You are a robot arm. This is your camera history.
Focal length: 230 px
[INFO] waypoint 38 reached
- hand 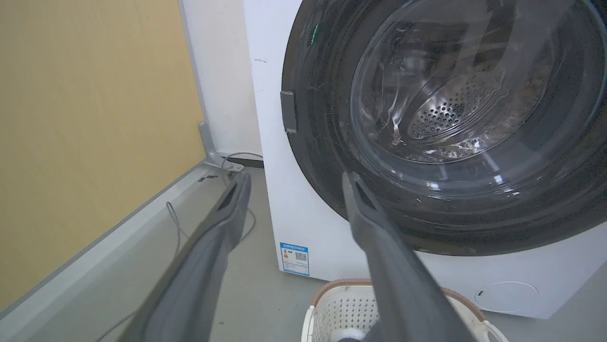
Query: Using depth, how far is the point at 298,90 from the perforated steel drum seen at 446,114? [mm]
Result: 234 mm.
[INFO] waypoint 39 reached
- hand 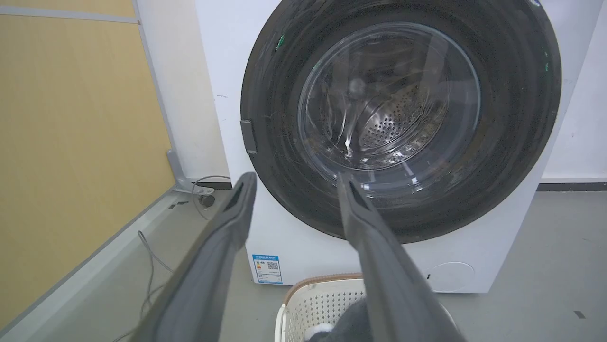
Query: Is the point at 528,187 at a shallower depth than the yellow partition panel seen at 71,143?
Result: Yes.
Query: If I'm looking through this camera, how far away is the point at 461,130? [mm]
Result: 405 mm.
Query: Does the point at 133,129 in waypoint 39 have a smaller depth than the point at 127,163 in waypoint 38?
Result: No.
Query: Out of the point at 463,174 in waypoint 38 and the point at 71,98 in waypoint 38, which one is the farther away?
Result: The point at 71,98 in waypoint 38.
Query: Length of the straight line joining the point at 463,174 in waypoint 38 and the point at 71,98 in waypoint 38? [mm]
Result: 913 mm.
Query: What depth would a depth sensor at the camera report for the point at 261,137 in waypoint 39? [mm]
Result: 417 mm.
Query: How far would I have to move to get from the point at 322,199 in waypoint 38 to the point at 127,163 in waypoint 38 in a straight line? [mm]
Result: 705 mm.
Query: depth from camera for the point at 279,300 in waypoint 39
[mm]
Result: 629 mm.
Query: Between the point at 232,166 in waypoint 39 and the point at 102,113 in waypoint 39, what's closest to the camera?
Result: The point at 232,166 in waypoint 39.
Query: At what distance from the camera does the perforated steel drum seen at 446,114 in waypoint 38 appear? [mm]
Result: 357 mm.
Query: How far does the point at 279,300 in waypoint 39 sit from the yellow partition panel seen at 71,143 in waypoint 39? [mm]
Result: 765 mm.
